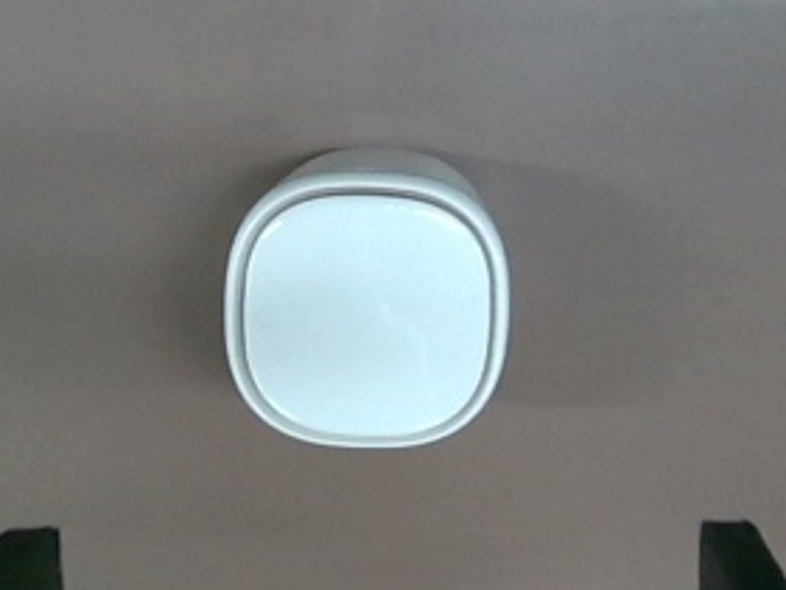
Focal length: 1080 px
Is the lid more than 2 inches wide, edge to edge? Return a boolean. True
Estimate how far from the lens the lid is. 19.7 inches
